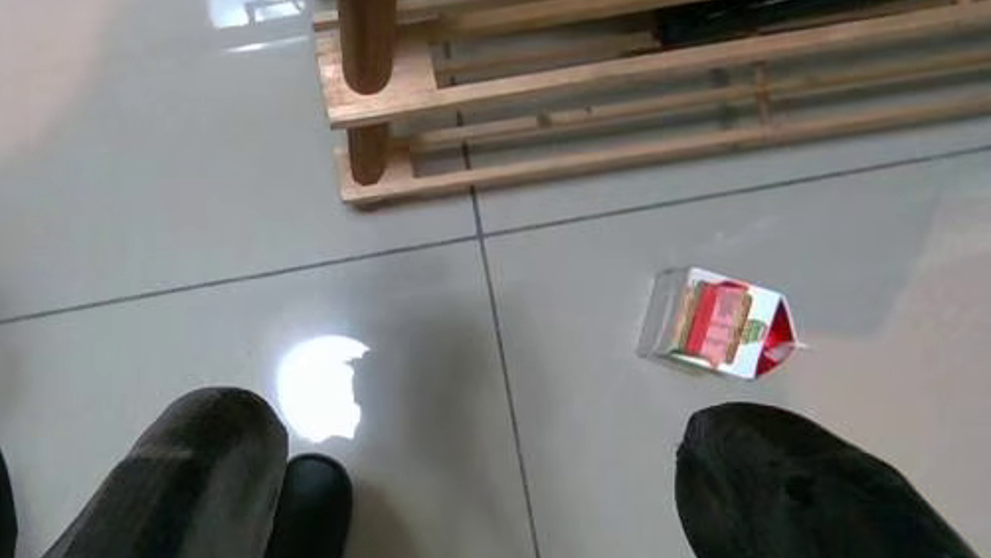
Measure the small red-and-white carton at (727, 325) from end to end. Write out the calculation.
True size ≈ 11.2 cm
Opposite edges: (650, 306), (797, 343)
Apparent size = sqrt((797 - 650)^2 + (343 - 306)^2) = 152 px
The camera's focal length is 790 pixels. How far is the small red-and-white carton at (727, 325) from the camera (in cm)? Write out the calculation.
Depth = focal length * true size / apparent size = 790 * 11.2 / 152 = 58.2 cm
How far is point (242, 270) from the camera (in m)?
0.639
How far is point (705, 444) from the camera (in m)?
0.095
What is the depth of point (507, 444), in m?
0.646
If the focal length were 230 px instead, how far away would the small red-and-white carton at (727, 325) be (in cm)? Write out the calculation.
Depth = focal length * true size / apparent size = 230 * 11.2 / 152 = 16.9 cm
